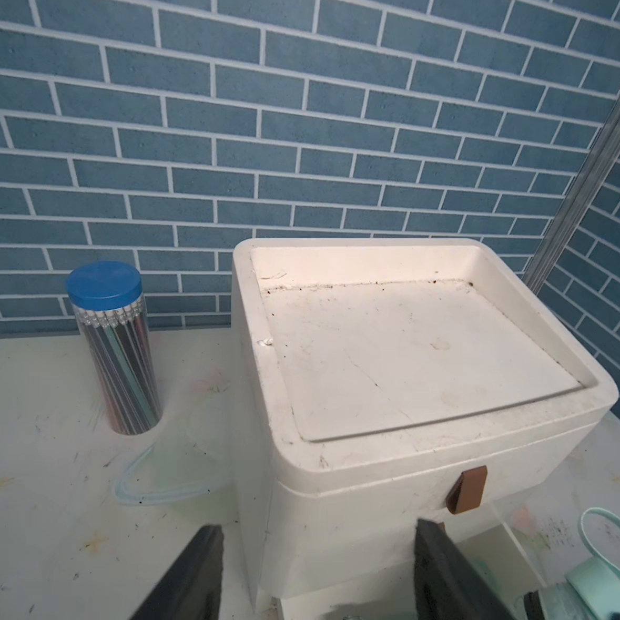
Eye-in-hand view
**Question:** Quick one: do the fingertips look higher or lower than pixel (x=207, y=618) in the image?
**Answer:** higher

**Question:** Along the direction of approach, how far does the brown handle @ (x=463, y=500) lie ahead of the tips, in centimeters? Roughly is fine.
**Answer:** approximately 11 cm

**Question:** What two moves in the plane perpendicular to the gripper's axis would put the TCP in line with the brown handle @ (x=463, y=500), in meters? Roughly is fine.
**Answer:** 0.10 m to the right, 0.12 m down

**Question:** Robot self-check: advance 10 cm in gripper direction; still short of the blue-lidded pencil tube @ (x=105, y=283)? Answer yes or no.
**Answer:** yes

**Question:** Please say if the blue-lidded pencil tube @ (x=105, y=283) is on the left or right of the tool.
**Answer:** left

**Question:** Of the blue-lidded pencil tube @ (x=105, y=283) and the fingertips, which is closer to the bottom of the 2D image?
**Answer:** the fingertips

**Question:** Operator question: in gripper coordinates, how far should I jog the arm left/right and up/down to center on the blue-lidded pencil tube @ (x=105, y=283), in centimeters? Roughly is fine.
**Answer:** 21 cm to the left, 4 cm down

